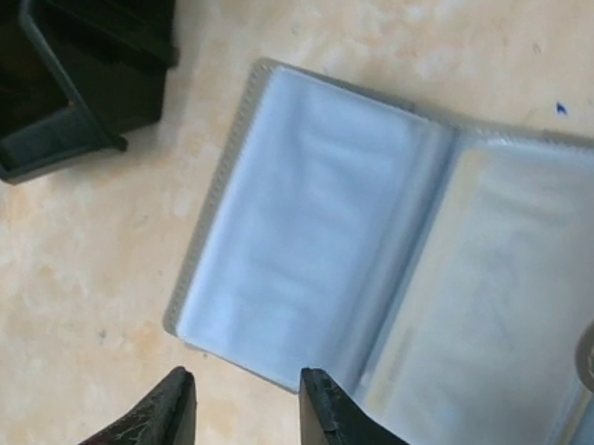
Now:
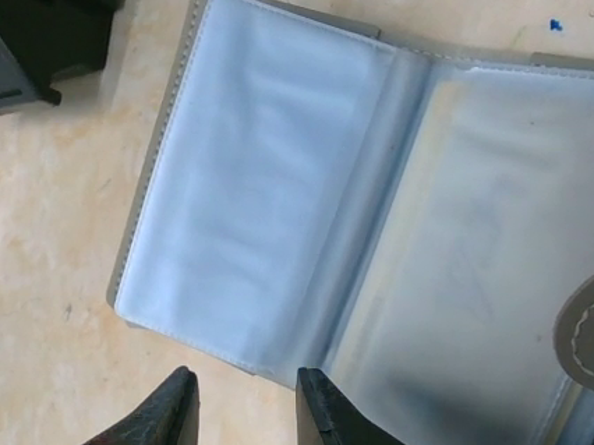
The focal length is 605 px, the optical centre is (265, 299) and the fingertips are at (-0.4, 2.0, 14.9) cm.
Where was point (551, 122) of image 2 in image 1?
[560, 188]
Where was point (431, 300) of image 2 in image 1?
[458, 331]
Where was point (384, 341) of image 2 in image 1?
[416, 365]
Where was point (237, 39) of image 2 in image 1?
[295, 108]
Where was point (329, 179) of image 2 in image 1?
[369, 226]
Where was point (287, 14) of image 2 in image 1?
[339, 90]
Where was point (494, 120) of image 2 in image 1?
[512, 184]
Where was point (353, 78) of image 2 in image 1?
[392, 144]
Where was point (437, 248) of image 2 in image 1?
[464, 288]
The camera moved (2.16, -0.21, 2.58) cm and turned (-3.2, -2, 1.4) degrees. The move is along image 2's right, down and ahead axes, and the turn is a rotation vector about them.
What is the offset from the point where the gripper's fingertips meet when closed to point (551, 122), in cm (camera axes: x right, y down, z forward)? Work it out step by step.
In image 1: (560, 188)
Lens distortion: small
With the camera's turn undone = (560, 188) rotated by (3.2, 2, -1.4) degrees = (587, 143)
Parallax in x = 587 - 551 = 36 px
Pixels from centre = 587 - 265 = 322 px
Depth = (focal length * move right - pixels from centre * move ahead) / parallax = (605 * 2.16 - 322 * 2.58) / 36 = (1306.8 - 830.76) / 36 = 476.04 / 36 = 13.2 cm
Right of the camera = (x - centre x) * depth / focal length = (551 - 265) * 13.2 / 605 = 6.2 cm
Down from the camera = (y - centre y) * depth / focal length = (122 - 299) * 13.2 / 605 = -3.9 cm
From the fingertips = (right, down, depth) - fingertips = (6.2, -3.9, 13.2) - (-0.4, 2.0, 14.9) = (6.6, -5.9, -1.7) cm
Between the fingers? no
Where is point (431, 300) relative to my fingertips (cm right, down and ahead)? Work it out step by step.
In image 1: (458, 331)
Lens distortion: small
With the camera's turn undone = (458, 331) rotated by (3.2, 2, -1.4) degrees = (482, 292)
Parallax in x = 482 - 431 = 51 px
Pixels from centre = 482 - 265 = 217 px
Depth = (focal length * move right - pixels from centre * move ahead) / parallax = (605 * 2.16 - 217 * 2.58) / 51 = (1306.8 - 559.86) / 51 = 746.94 / 51 = 14.6 cm
Right of the camera = (x - centre x) * depth / focal length = (431 - 265) * 14.6 / 605 = 4.0 cm
Down from the camera = (y - centre y) * depth / focal length = (300 - 299) * 14.6 / 605 = 0.0 cm
From the fingertips = (right, down, depth) - fingertips = (4.0, 0.0, 14.6) - (-0.4, 2.0, 14.9) = (4.4, -2.0, -0.3) cm
Between the fingers? maybe
